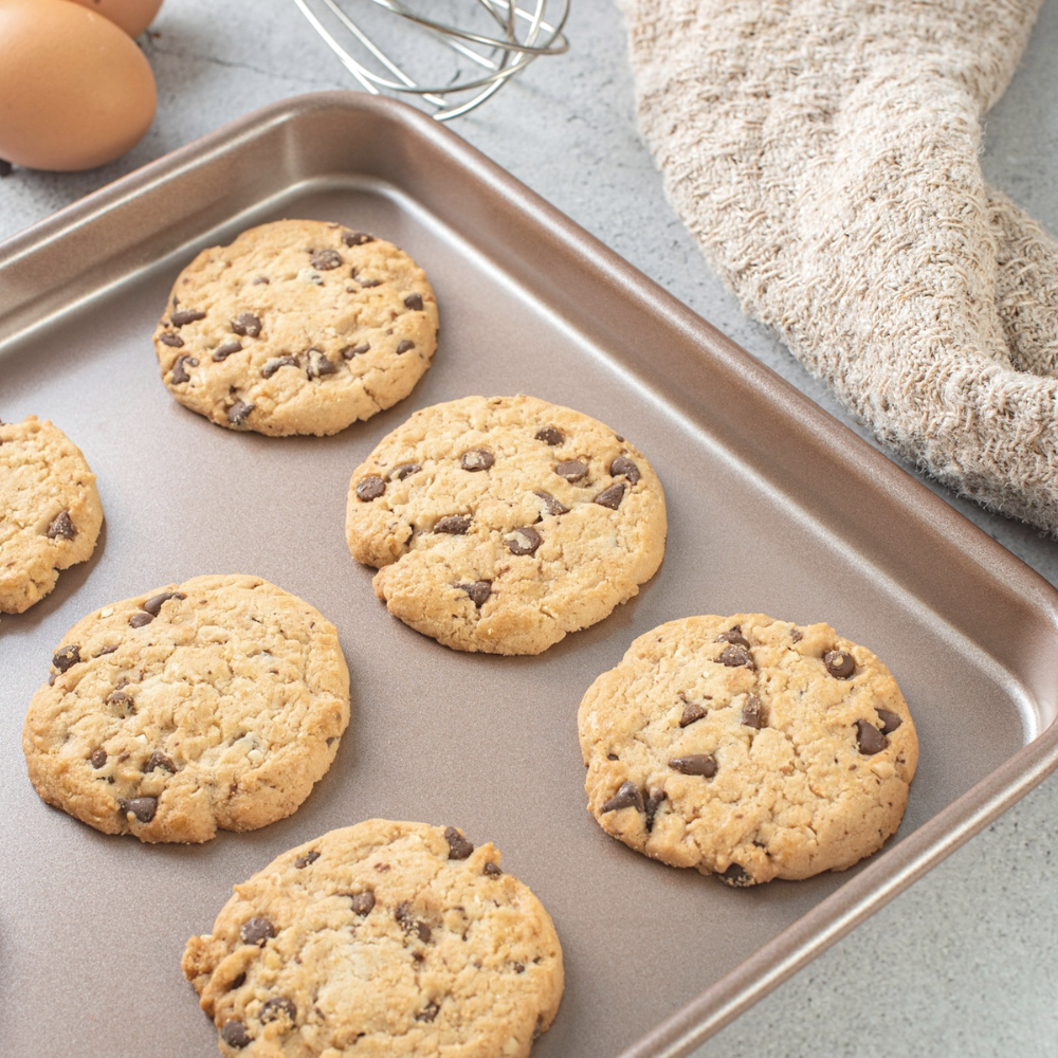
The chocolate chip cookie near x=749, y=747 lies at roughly 397 millimetres from the camera.
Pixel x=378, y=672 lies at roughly 425 millimetres from the camera.
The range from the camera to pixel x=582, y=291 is 478 millimetres.
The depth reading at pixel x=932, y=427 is 429 millimetres.
